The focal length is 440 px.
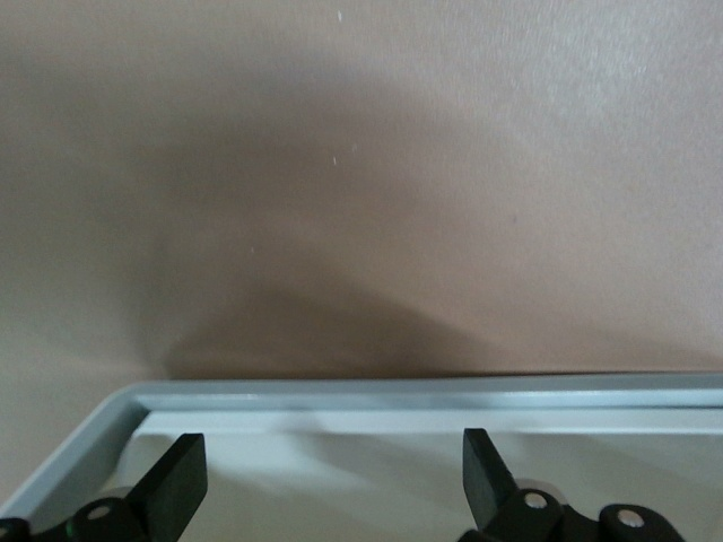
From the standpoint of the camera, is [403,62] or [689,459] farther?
[689,459]

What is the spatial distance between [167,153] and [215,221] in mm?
30

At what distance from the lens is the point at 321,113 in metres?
0.149

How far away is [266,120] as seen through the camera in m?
0.152

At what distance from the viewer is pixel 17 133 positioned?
6.42 inches

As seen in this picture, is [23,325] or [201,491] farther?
[23,325]

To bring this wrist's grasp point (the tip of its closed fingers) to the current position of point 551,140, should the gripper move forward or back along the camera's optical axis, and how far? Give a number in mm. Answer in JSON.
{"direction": "back", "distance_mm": 20}

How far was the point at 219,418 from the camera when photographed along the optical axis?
18.5 cm

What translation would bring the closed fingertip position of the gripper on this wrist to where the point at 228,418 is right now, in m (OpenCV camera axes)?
(-0.047, -0.002, 0.021)

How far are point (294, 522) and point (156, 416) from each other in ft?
0.262

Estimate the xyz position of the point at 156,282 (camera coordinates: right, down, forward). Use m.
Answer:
(-0.088, 0.003, 0.185)

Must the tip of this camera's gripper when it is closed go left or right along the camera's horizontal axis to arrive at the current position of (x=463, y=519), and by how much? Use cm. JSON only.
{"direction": "right", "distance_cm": 5.3}

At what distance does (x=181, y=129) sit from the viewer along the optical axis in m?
0.156

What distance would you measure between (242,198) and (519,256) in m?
0.106

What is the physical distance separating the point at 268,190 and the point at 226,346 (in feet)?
0.248

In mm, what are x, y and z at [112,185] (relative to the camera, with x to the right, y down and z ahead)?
(-98, -35, 168)

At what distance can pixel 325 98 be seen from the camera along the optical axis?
5.77 inches

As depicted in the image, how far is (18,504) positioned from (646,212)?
23.3 centimetres

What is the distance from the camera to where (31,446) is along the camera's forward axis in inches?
9.36

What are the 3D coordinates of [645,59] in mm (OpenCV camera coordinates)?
(85, -66, 132)

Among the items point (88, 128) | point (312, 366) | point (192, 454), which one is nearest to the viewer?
point (192, 454)

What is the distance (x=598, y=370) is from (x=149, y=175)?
0.195m

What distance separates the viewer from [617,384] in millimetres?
174

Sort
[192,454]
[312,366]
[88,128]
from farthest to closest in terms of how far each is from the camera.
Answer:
[312,366] → [88,128] → [192,454]

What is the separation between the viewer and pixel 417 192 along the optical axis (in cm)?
15.7

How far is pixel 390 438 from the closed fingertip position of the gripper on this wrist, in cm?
2.5

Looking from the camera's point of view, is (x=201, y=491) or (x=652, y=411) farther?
(x=652, y=411)
